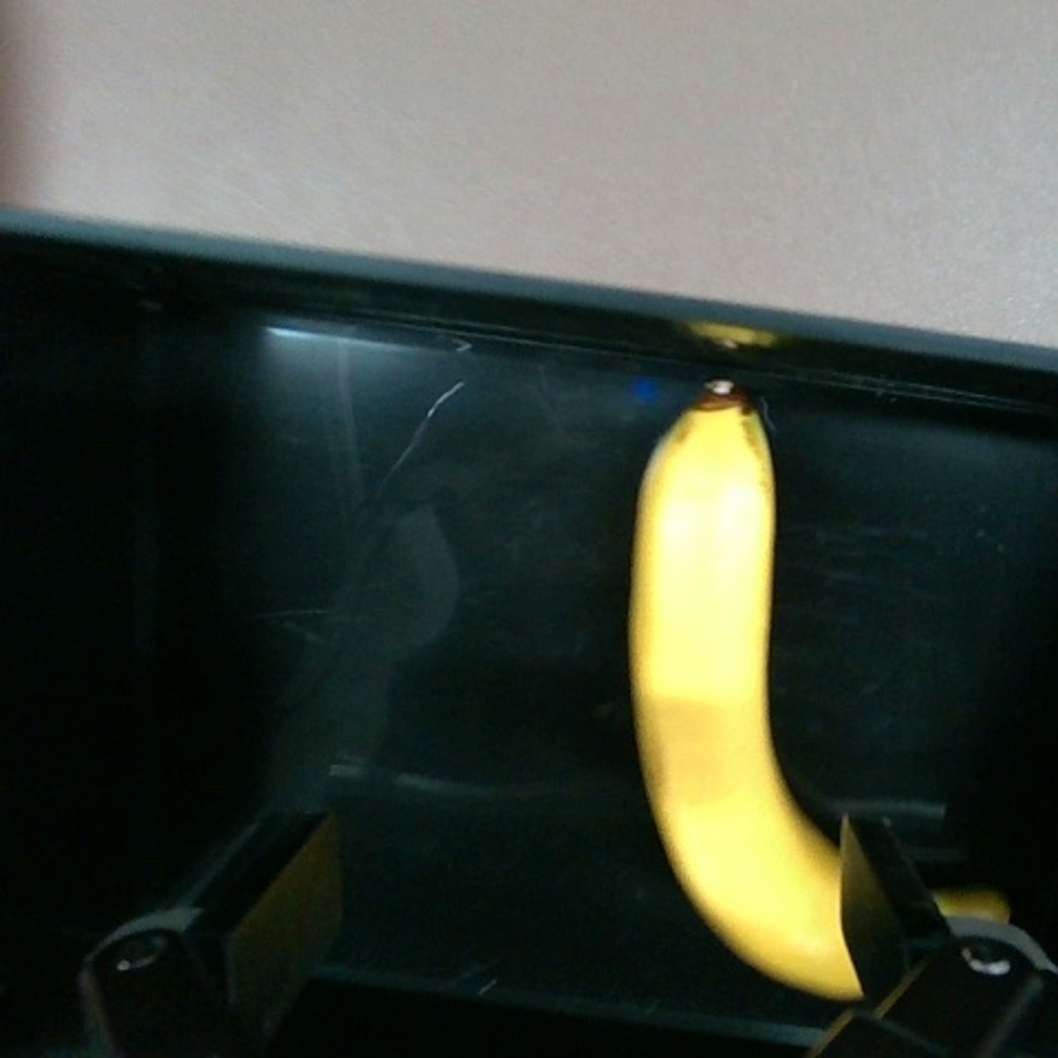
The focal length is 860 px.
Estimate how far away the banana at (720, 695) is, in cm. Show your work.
True span ≈ 15.8 cm
Opposite edges: (674, 426), (768, 975)
Span in pixels = √((768 - 674)² + (975 - 426)²) = 557 px
Depth = focal length × true span / span in pixels = 860 × 15.8 / 557 = 24.4 cm
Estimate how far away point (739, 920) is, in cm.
23.4
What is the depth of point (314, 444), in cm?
25.1
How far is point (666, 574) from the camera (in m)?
0.217
